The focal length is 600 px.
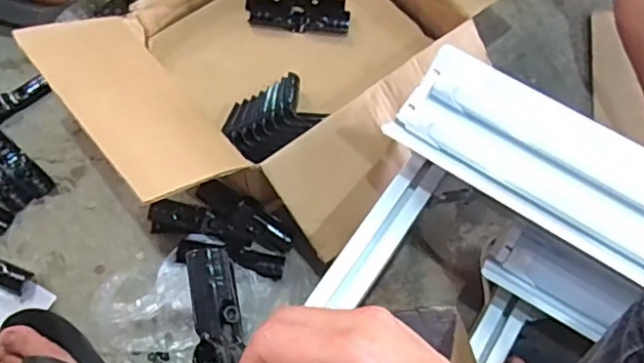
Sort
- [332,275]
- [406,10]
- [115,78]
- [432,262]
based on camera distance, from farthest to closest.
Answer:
[406,10] → [432,262] → [115,78] → [332,275]

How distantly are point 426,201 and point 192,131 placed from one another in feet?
0.850

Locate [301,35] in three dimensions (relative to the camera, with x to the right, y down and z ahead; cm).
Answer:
(-2.8, -18.8, 77.9)

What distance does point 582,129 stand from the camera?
58.3 centimetres

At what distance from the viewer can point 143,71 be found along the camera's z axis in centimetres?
67.8

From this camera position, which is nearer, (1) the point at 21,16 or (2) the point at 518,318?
(2) the point at 518,318

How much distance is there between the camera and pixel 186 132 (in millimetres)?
640

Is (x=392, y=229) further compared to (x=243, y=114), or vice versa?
(x=243, y=114)

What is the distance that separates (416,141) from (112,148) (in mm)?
294

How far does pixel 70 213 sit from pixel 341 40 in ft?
1.360

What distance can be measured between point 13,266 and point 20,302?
0.153ft

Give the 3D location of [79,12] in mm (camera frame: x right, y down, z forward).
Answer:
(-348, -243, 847)

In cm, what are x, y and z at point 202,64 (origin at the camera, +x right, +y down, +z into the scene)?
(-14.8, -14.4, 73.6)

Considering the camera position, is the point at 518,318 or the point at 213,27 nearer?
the point at 518,318

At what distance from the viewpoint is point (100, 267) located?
71.9cm

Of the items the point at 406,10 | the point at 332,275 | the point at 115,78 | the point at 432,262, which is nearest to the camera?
the point at 332,275

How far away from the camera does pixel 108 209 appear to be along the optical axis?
756 millimetres

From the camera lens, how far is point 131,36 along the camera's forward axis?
706 millimetres

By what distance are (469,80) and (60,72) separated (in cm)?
41.8

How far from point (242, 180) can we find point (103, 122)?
0.593ft

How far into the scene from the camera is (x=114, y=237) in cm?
73.9

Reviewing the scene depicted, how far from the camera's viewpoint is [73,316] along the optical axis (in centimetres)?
68.6

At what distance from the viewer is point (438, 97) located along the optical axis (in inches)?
23.93
